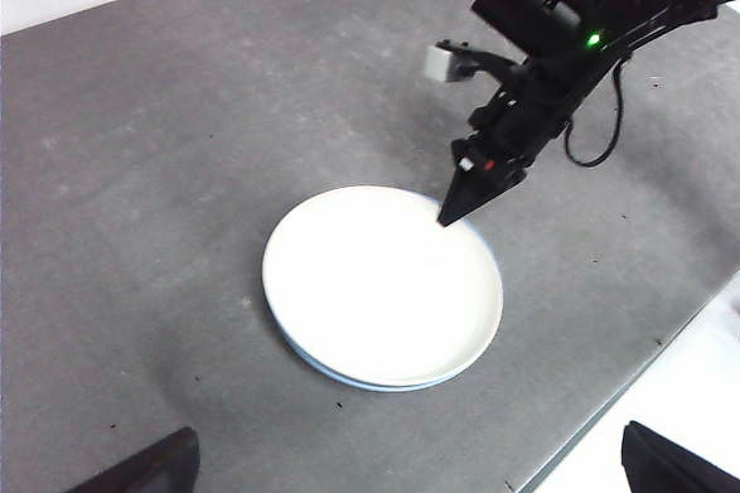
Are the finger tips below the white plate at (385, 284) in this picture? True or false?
True

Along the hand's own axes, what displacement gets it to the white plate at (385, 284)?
Left: 2.7 cm, down: 10.1 cm, forward: 40.8 cm

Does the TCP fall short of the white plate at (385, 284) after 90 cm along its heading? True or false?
False

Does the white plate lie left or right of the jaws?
left

